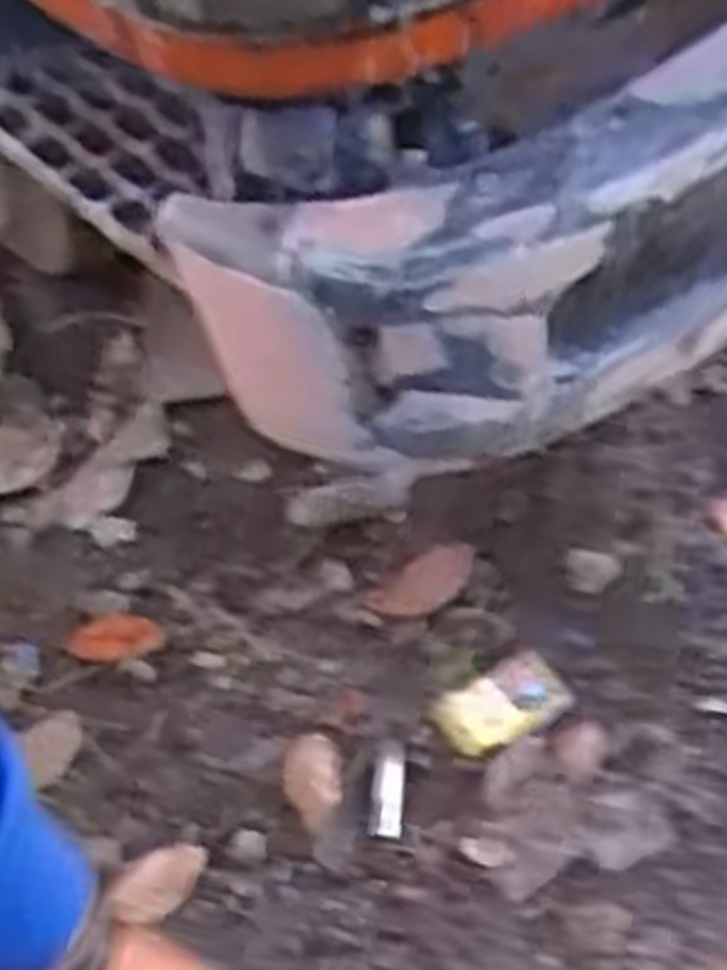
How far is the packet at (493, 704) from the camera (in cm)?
142.2
